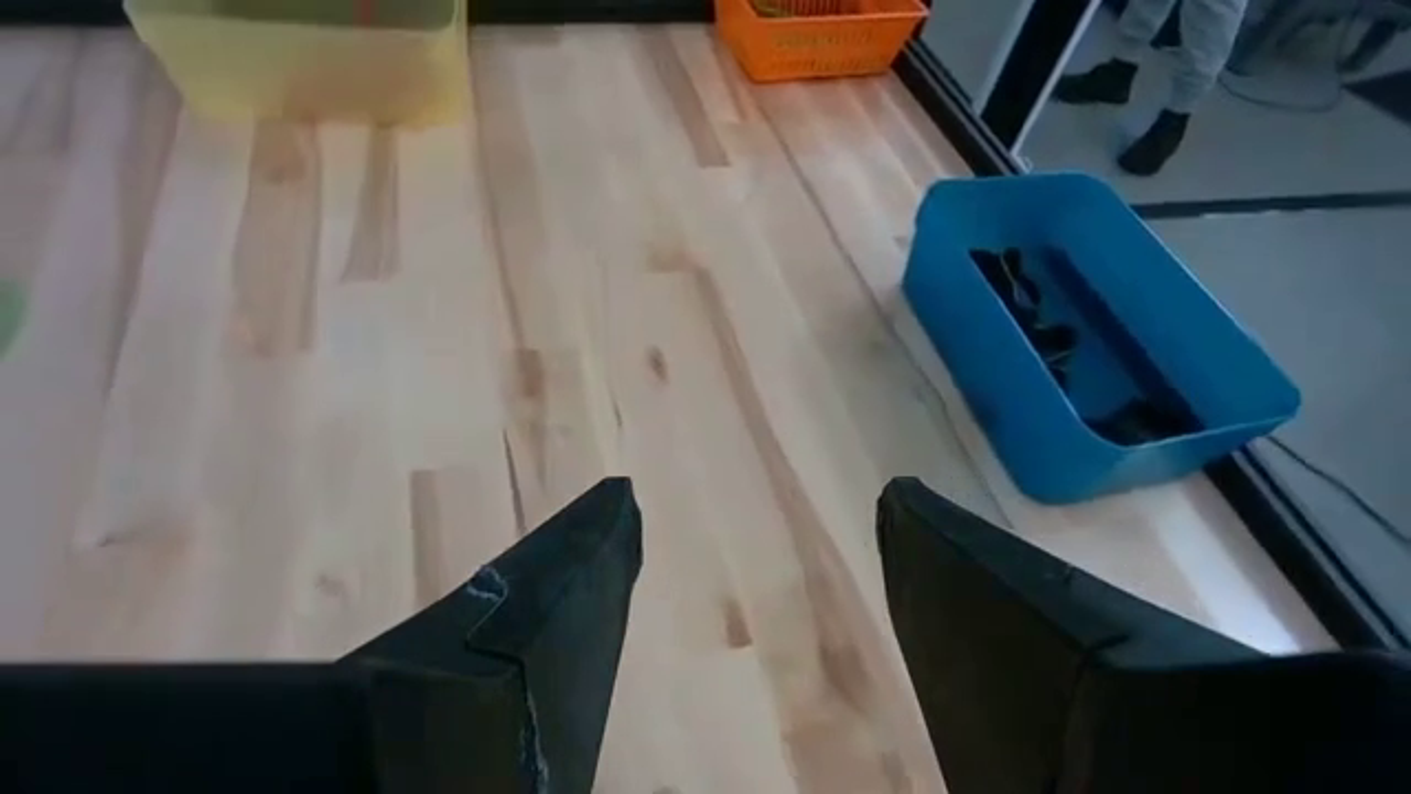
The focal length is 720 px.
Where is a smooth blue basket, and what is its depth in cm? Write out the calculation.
Location: (1054, 210)
Edges: (962, 389), (1181, 262)
Apparent size = √((1181 − 962)² + (389 − 262)²) = 253 px
Real size ≈ 14.1 cm
Depth = focal length × real size / apparent size = 720 × 14.1 / 253 = 40.1 cm
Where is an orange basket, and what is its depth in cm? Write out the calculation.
Location: (796, 40)
Edges: (726, 40), (905, 40)
Apparent size = 905 − 726 = 179 px
Real size ≈ 14.4 cm
Depth = focal length × real size / apparent size = 720 × 14.4 / 179 = 57.9 cm
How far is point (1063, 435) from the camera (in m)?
0.321
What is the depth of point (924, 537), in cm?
8.9
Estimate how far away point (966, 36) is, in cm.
253.0
